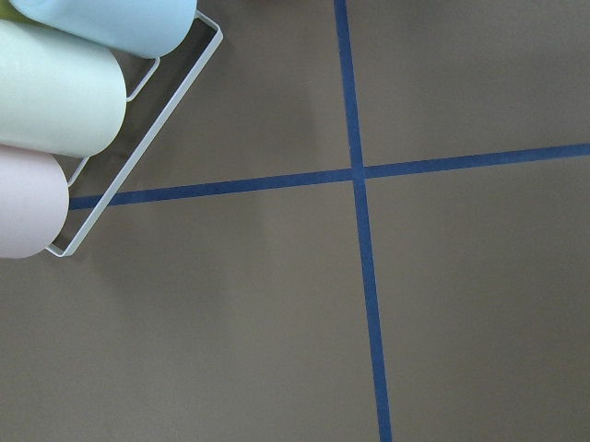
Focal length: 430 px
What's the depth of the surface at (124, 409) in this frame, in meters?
0.357 m.

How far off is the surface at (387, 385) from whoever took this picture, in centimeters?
35.1 cm.

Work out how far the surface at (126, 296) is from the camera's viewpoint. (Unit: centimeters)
35.7 cm.

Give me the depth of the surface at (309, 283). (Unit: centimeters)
35.3 cm.

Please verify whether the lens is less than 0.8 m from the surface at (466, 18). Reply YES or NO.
YES.

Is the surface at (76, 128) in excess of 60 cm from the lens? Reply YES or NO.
NO.

